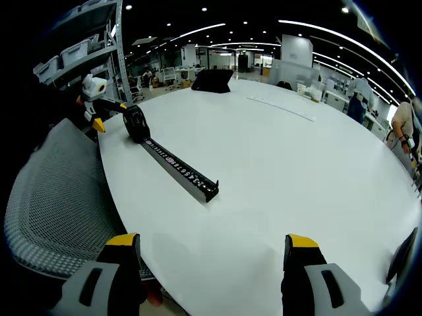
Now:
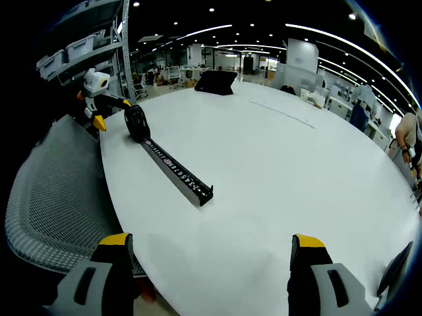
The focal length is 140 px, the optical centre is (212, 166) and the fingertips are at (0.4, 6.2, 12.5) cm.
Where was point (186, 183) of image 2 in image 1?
[191, 180]
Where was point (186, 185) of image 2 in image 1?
[190, 182]
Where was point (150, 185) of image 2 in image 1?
[153, 184]
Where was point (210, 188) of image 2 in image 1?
[215, 184]
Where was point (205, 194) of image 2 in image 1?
[210, 189]
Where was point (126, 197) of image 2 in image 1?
[128, 197]
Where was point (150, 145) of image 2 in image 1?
[150, 144]
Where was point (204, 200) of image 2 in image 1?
[209, 196]
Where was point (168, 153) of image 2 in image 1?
[170, 152]
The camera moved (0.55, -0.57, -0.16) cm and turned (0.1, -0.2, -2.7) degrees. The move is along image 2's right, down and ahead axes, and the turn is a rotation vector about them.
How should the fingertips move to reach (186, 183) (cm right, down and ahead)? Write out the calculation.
Match in image 1: (191, 180)
Lens distortion: small
Without the rotation = (191, 180) rotated by (-0.1, 0.2, 2.7) degrees = (191, 179)
Shift in x = 191 - 186 = 5 px, too small to triangulate
Depth: about 19.6 cm
Right of the camera = (x - centre x) * depth / focal length = (186 - 212) * 19.6 / 140 = -3.6 cm
Down from the camera = (y - centre y) * depth / focal length = (183 - 166) * 19.6 / 140 = 2.4 cm
Offset = (right, down, depth) - fingertips = (-3.6, 2.4, 19.6) - (0.4, 6.2, 12.5) = (-4.0, -3.8, 7.1) cm
Would the fingertips close on that exact spot? no
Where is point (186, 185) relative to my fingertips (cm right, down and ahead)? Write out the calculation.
Match in image 1: (190, 182)
Lens distortion: small
Without the rotation = (190, 182) rotated by (-0.1, 0.2, 2.7) degrees = (190, 181)
Shift in x = 190 - 186 = 4 px, too small to triangulate
Depth: about 19.2 cm
Right of the camera: about -3.7 cm
Down from the camera: about 2.7 cm
Offset = (right, down, depth) - fingertips = (-3.7, 2.7, 19.2) - (0.4, 6.2, 12.5) = (-4.1, -3.5, 6.7) cm
Would the fingertips close on that exact spot? no
